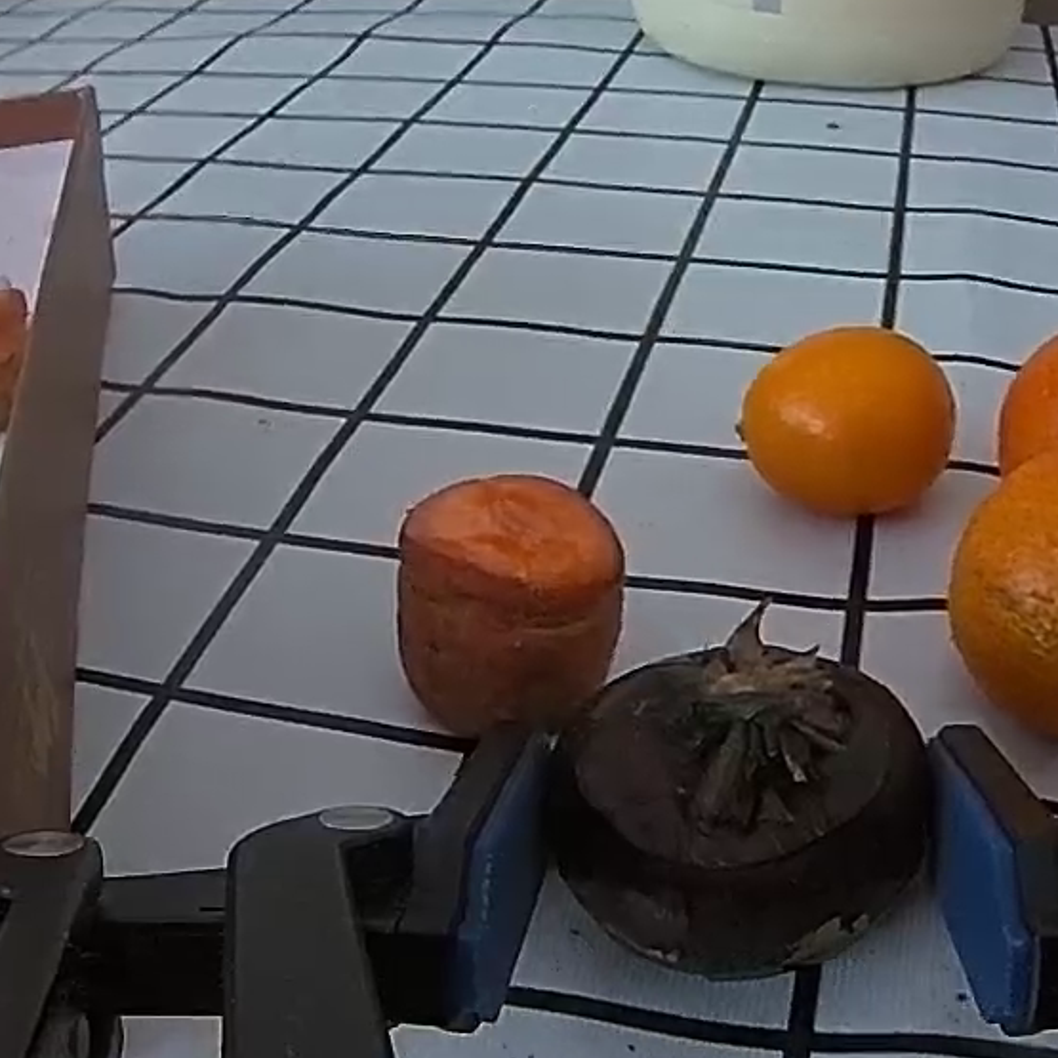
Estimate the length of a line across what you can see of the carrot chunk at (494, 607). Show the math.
True span ~ 2.9 cm
Endpoints: (397, 607), (622, 607)
Span in pixels = 622 - 397 = 225 px
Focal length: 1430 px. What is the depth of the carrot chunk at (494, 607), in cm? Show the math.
Distance from the camera = focal length * true span / span in pixels = 1430 * 2.9 / 225 = 18.4 cm
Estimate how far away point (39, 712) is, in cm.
15.3
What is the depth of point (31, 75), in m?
0.444
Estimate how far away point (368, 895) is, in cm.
9.8
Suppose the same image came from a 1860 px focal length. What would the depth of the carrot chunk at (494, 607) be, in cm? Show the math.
Distance from the camera = focal length * true span / span in pixels = 1860 * 2.9 / 225 = 24.0 cm
